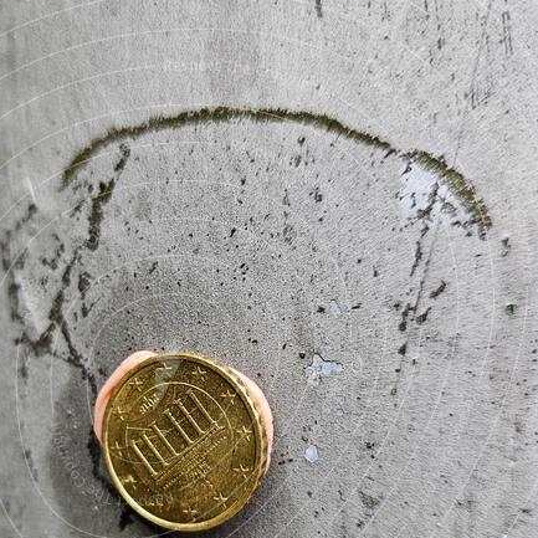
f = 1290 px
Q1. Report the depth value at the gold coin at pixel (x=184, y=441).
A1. The depth of the gold coin at pixel (x=184, y=441) is 157 millimetres.

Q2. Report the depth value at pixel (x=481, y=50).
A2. The depth of pixel (x=481, y=50) is 148 millimetres.

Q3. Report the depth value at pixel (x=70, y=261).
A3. The depth of pixel (x=70, y=261) is 165 millimetres.

